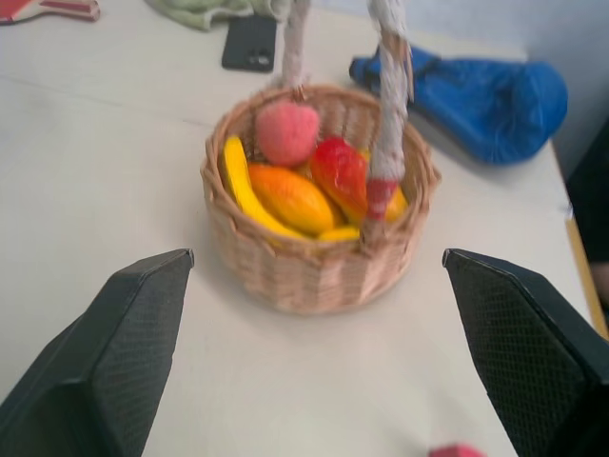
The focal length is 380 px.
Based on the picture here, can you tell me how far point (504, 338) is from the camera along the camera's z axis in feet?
0.24

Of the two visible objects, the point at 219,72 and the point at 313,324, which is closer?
the point at 313,324

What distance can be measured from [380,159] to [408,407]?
170 mm

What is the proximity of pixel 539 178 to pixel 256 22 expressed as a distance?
46.1cm

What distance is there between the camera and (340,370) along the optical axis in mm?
265

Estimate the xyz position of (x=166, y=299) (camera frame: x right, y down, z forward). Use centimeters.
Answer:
(-2.9, 1.6, 8.3)

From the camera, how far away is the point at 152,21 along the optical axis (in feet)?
1.93

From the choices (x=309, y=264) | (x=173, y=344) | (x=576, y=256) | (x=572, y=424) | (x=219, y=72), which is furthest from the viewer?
(x=219, y=72)

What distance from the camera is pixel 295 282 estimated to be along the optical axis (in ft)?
0.82

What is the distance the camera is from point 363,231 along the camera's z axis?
8.92 inches

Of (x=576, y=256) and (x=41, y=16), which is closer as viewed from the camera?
(x=576, y=256)

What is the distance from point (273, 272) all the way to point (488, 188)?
282mm

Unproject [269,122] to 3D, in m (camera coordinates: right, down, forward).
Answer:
(-0.024, -0.088, 0.315)

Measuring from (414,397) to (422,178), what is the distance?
0.507ft

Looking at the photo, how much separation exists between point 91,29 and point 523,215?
63.6 cm

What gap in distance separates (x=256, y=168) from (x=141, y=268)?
0.790 ft

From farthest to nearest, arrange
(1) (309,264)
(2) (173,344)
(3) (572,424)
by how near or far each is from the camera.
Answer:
(1) (309,264)
(2) (173,344)
(3) (572,424)

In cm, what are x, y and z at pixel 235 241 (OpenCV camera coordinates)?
(-4.1, 0.9, 25.0)

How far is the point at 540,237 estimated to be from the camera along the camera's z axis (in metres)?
0.37

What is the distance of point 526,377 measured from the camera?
67mm

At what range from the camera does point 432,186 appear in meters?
0.27

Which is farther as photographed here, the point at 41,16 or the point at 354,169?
the point at 41,16

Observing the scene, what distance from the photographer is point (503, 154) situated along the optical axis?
0.40m
